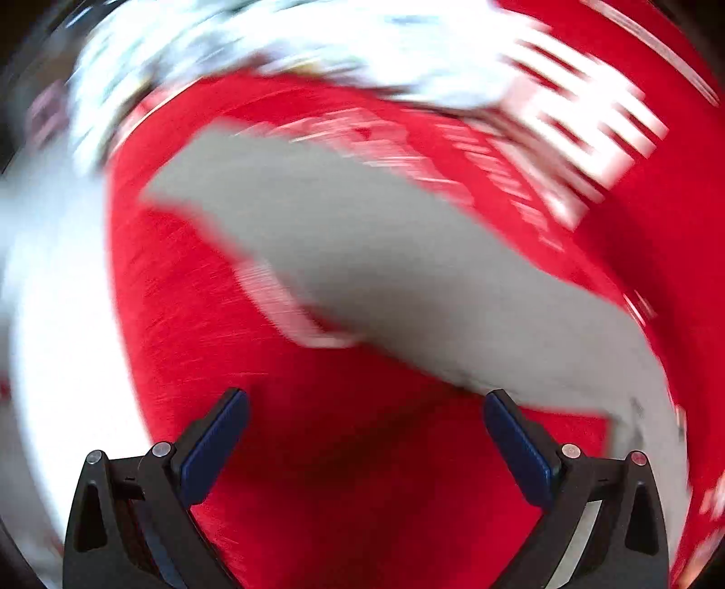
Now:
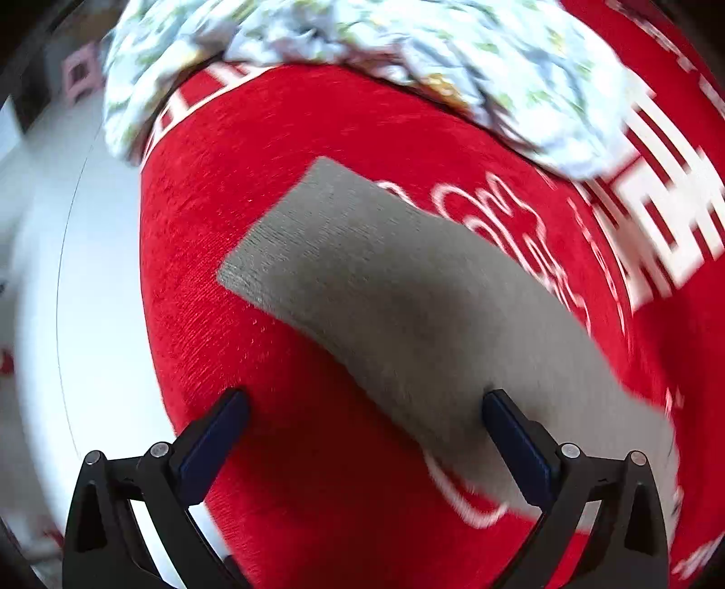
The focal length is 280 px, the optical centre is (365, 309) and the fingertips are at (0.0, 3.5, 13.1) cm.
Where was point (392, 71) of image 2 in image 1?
[269, 67]
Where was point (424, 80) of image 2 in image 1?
[292, 66]
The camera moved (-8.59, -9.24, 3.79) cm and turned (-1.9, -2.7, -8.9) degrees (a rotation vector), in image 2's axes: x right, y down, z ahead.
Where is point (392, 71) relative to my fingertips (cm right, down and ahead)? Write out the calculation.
In image 1: (269, 67)
Lens distortion: too large to triangulate
Depth ≈ 17.2 cm
Right of the camera ≈ 2.3 cm
Down from the camera ≈ -20.0 cm
From the fingertips = (right, down, depth) − fingertips = (2.3, -20.0, 17.2) − (0.0, 3.5, 13.1) = (2.3, -23.5, 4.1) cm
Between the fingers? no
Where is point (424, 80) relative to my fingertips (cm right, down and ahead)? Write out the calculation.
In image 1: (292, 66)
Lens distortion: too large to triangulate
Depth ≈ 17.4 cm
Right of the camera ≈ 5.0 cm
Down from the camera ≈ -19.4 cm
From the fingertips = (right, down, depth) − fingertips = (5.0, -19.4, 17.4) − (0.0, 3.5, 13.1) = (5.0, -22.9, 4.3) cm
Between the fingers? no
